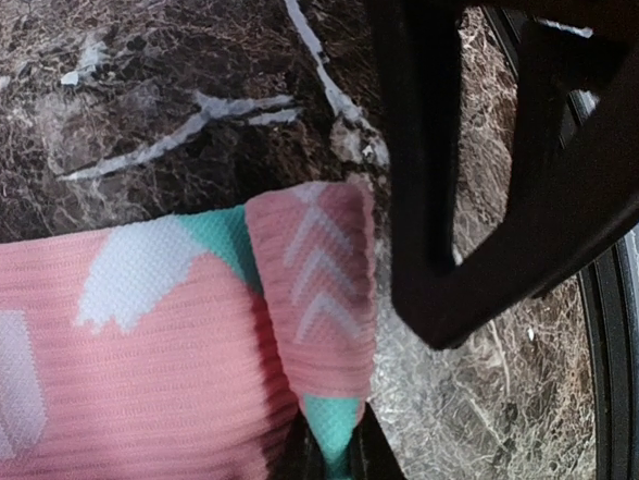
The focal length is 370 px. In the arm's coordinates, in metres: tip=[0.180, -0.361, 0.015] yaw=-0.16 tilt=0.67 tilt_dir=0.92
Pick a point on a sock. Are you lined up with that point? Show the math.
Sock: pixel (310, 230)
Spot straight below the gripper: (327, 411)
Error right in the picture ≈ -0.013 m
Error up in the picture ≈ 0.050 m
Picture right, in the arm's axes = (cos(yaw), sin(yaw)) = (cos(-0.16), sin(-0.16)) = (0.987, -0.159)
Picture up, in the arm's axes = (-sin(yaw), cos(yaw)) = (0.159, 0.987)
Move = error right · picture right + error up · picture up = -0.013 · (0.987, -0.159) + 0.050 · (0.159, 0.987) = (-0.005, 0.051) m
Goal = tip + move = (0.180, -0.361) + (-0.005, 0.051) = (0.175, -0.310) m
Distance to move = √((-0.005)² + 0.051²) = 0.051 m
Lined up (within 0.02 m)? 0.051 ≥ 0.02, so no
